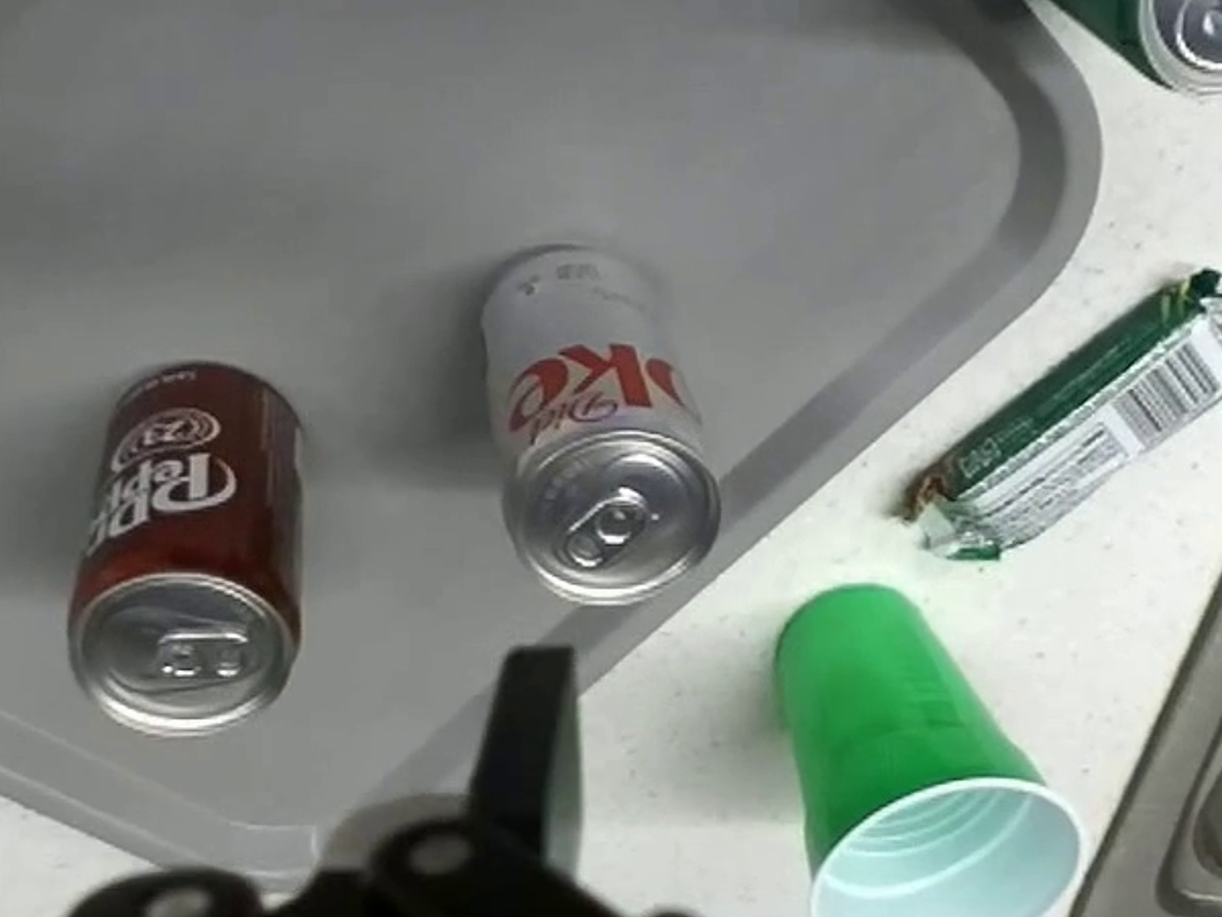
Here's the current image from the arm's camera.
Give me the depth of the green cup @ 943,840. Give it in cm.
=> 52.8
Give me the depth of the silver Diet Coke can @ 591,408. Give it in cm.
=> 37.3
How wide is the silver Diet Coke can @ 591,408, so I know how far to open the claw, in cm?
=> 5.0
